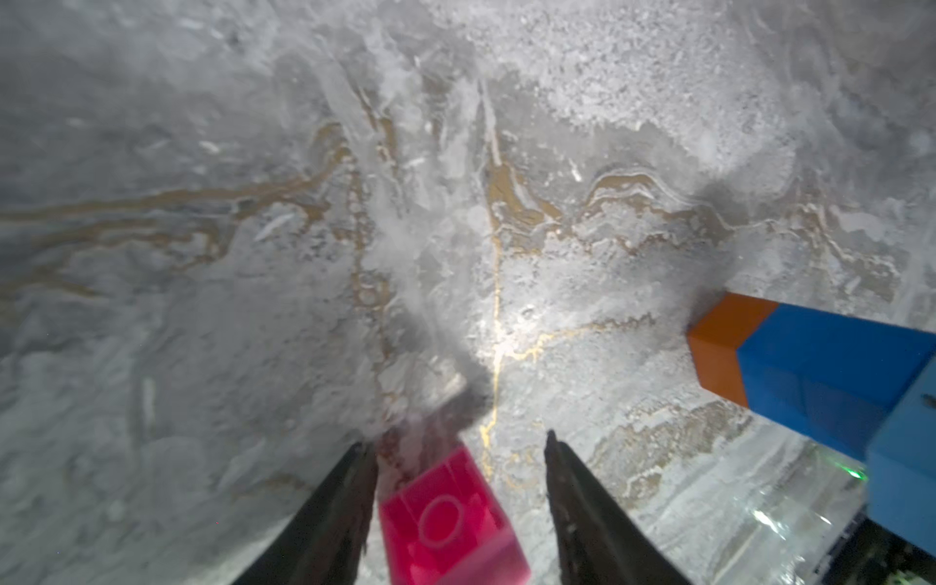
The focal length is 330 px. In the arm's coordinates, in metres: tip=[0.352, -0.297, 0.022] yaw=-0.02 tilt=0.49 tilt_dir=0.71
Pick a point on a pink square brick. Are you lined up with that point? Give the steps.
Pink square brick: pixel (450, 539)
Spot straight below the gripper: (461, 462)
Offset right in the image ≈ -0.009 m
Offset up in the image ≈ -0.010 m
Image right, in the arm's axes = (cos(yaw), sin(yaw)) = (cos(-0.02), sin(-0.02)) = (1.000, -0.020)
Image up, in the arm's axes = (-sin(yaw), cos(yaw)) = (0.020, 1.000)
Move = offset right * image right + offset up * image up = -0.009 * (1.000, -0.020) + (-0.010) * (0.020, 1.000) = (-0.009, -0.010) m
Goal = tip + move = (0.352, -0.297) + (-0.009, -0.010) = (0.343, -0.307) m
Length of the move = sqrt((-0.009)^2 + (-0.010)^2) = 0.013 m
Lined up (within 0.02 m)? 0.013 < 0.02, so yes
